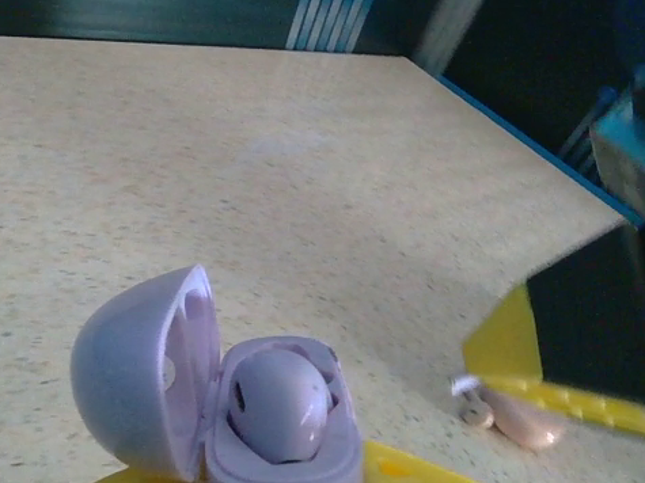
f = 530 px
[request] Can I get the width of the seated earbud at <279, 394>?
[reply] Roughly 1.3 cm.
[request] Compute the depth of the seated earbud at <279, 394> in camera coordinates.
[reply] Roughly 6.4 cm.
